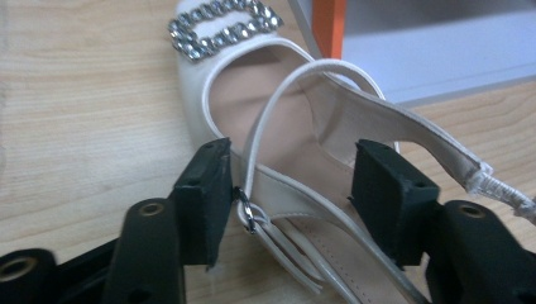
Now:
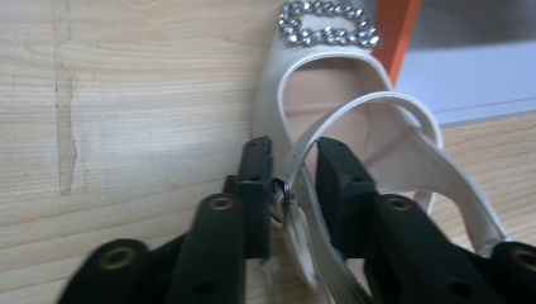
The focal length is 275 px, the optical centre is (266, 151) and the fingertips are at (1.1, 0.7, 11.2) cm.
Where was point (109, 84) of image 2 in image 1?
[43, 91]
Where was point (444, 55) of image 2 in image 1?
[394, 37]
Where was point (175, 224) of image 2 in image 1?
[107, 226]
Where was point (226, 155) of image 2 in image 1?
[163, 152]
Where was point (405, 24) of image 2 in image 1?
[336, 4]
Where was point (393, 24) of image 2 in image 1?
[325, 7]
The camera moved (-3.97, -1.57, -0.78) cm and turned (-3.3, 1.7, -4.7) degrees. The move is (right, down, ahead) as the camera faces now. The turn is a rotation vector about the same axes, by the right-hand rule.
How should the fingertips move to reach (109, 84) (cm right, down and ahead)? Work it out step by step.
Same point in image 1: (43, 91)
Lens distortion: small
Corrected for the turn = (43, 91) rotated by (3.3, -1.7, 4.7) degrees = (32, 53)
Disparity in x = 32 - 109 = -77 px
Pixels from centre = 32 - 266 = -234 px
Depth = (focal length * move right - pixels from centre * move ahead) / disparity = (275 * (-3.97) - (-234) * (-0.78)) / (-77) = (-1091.75 - 182.52) / (-77) = -1274.27 / (-77) = 16.5 cm
Right of the camera = (x - centre x) * depth / focal length = (109 - 266) * 16.5 / 275 = -9.4 cm
Down from the camera = (y - centre y) * depth / focal length = (84 - 151) * 16.5 / 275 = -4.0 cm
Offset = (right, down, depth) - fingertips = (-9.4, -4.0, 16.5) - (1.1, 0.7, 11.2) = (-10.5, -4.7, 5.3) cm
Between the fingers? no
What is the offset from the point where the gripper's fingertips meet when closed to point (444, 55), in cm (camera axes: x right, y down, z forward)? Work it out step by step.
Same point in image 1: (394, 37)
Lens distortion: small
Corrected for the turn = (394, 37) rotated by (3.3, -1.7, 4.7) degrees = (397, 31)
Disparity in x = 397 - 444 = -47 px
Pixels from centre = 397 - 266 = 131 px
Depth = (focal length * move right - pixels from centre * move ahead) / disparity = (275 * (-3.97) - 131 * (-0.78)) / (-47) = (-1091.75 - (-102.18)) / (-47) = -989.57 / (-47) = 21.1 cm
Right of the camera ≈ 13.8 cm
Down from the camera ≈ -7.5 cm
Offset = (right, down, depth) - fingertips = (13.8, -7.5, 21.1) - (1.1, 0.7, 11.2) = (12.7, -8.2, 9.9) cm
Between the fingers? no
